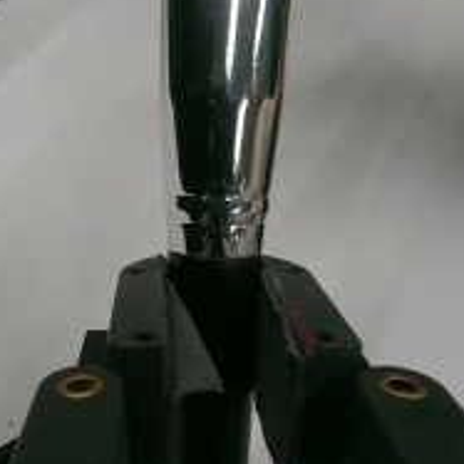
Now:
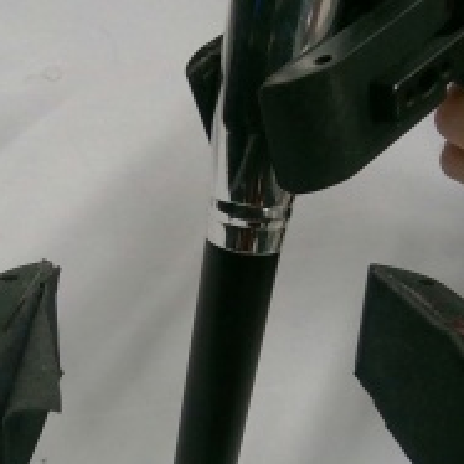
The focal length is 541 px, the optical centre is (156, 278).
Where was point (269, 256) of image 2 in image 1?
moved
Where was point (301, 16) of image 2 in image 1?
moved
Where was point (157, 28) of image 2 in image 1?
out of view
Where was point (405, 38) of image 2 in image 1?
moved
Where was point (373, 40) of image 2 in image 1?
moved
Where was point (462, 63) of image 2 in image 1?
moved
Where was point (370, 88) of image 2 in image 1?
moved
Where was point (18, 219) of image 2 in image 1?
[59, 115]
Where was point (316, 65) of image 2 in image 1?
moved
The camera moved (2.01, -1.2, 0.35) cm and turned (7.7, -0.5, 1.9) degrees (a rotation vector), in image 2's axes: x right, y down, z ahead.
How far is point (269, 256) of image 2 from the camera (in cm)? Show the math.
Match in image 1: it moved, so can't triangulate
Depth by eye ~ 11.3 cm
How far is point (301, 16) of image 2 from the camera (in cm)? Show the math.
Match in image 1: it moved, so can't triangulate
Depth by eye ~ 9.3 cm
